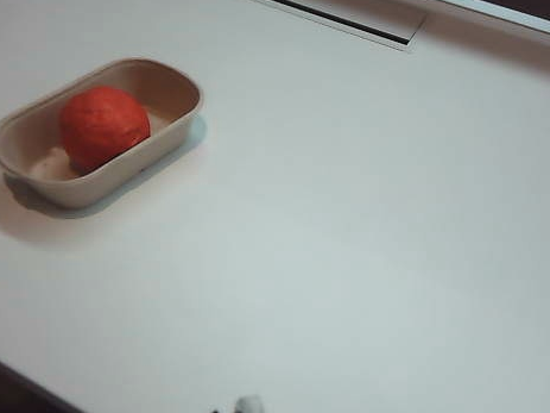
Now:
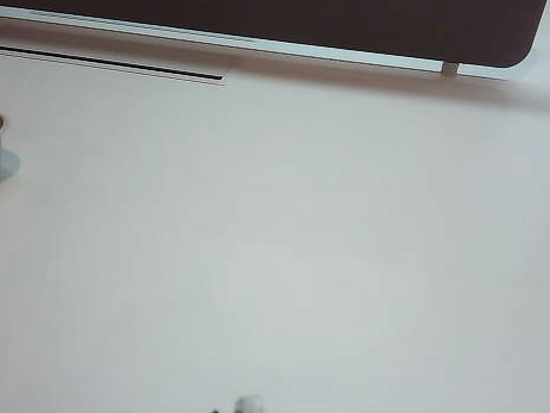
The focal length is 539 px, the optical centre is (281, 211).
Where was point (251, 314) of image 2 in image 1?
[406, 362]
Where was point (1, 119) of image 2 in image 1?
[198, 91]
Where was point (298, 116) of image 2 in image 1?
[486, 109]
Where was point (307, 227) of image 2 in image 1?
[475, 266]
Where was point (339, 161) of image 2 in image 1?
[522, 182]
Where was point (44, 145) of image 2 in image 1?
[228, 110]
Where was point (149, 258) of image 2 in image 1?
[315, 271]
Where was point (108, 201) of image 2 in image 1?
[283, 193]
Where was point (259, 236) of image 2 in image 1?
[424, 266]
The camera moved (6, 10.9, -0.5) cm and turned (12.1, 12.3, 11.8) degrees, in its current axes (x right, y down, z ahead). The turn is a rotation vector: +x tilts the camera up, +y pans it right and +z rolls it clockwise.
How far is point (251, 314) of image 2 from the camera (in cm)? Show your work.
In image 1: (406, 362)
Lens distortion: small
Corrected for the turn = (406, 362) rotated by (-12.1, -12.3, -11.8) degrees = (335, 467)
Disparity in y = 467 − 314 = 153 px
Pixels from centre = 467 − 211 = 256 px
Depth = (focal length × move down − pixels from centre × move ahead) / disparity = (539 × 10.9 − 256 × (-0.5)) / 153 = (5875.1 − (-128)) / 153 = 6003.1 / 153 = 39.2 cm
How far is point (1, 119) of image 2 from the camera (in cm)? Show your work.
In image 1: (198, 91)
Lens distortion: small
Corrected for the turn = (198, 91) rotated by (-12.1, -12.3, -11.8) degrees = (65, 235)
Disparity in y = 235 − 119 = 116 px
Pixels from centre = 235 − 211 = 24 px
Depth = (focal length × move down − pixels from centre × move ahead) / disparity = (539 × 10.9 − 24 × (-0.5)) / 116 = (5875.1 − (-12)) / 116 = 5887.1 / 116 = 50.8 cm
